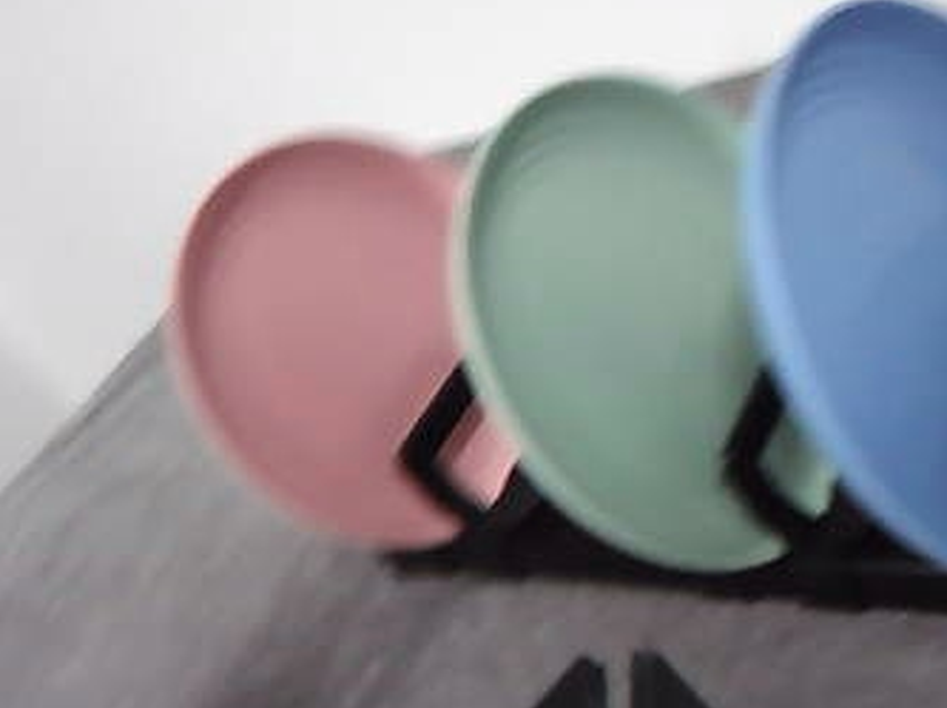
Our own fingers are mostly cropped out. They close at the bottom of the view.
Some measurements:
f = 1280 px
range to the green plate at <610, 354> from gripper tips (m):
0.36
the blue plate at <934, 211> horizontal side vs hand:
right
